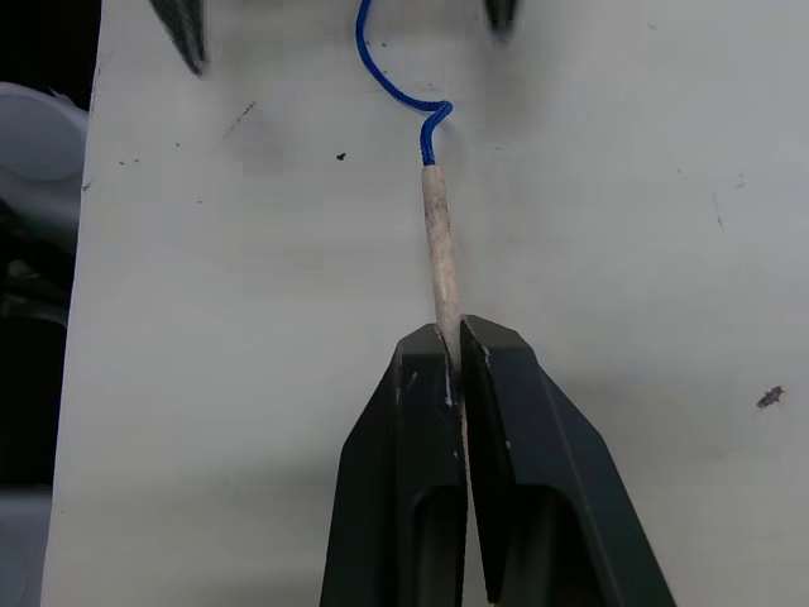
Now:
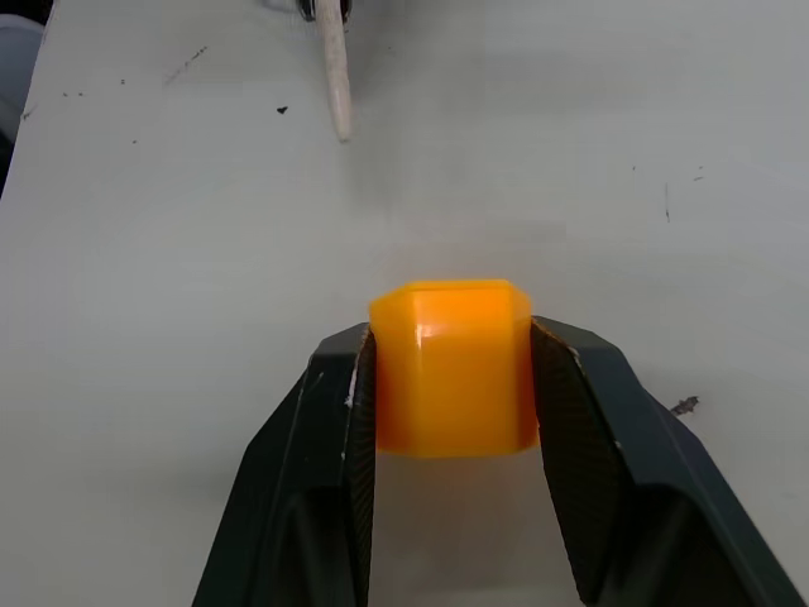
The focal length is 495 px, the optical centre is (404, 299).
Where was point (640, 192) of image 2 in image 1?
[691, 203]
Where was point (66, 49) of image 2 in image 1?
[114, 119]
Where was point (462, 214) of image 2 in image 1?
[532, 241]
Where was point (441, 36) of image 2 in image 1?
[481, 73]
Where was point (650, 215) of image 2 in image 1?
[704, 223]
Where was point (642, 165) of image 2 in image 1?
[688, 176]
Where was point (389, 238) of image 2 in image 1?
[468, 271]
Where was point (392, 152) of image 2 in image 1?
[455, 188]
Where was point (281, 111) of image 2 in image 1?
[340, 158]
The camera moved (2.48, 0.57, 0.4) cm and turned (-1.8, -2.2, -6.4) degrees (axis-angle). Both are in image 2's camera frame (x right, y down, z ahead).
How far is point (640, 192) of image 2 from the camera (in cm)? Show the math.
In image 1: (691, 203)
Lens distortion: small
Corrected for the turn = (691, 203) rotated by (1.8, 2.2, 6.4) degrees = (729, 219)
Disparity in x = 729 - 640 = 89 px
Pixels from centre = 729 - 404 = 325 px
Depth = (focal length × move right - pixels from centre × move ahead) / disparity = (495 × 2.48 - 325 × 0.4) / 89 = (1227.6 - 130) / 89 = 1097.6 / 89 = 12.3 cm
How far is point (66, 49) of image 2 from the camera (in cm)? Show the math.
In image 1: (114, 119)
Lens distortion: small
Corrected for the turn = (114, 119) rotated by (1.8, 2.2, 6.4) degrees = (158, 75)
Disparity in x = 158 - 66 = 92 px
Pixels from centre = 158 - 404 = -246 px
Depth = (focal length × move right - pixels from centre × move ahead) / disparity = (495 × 2.48 - (-246) × 0.4) / 92 = (1227.6 - (-98.4)) / 92 = 1326 / 92 = 14.4 cm
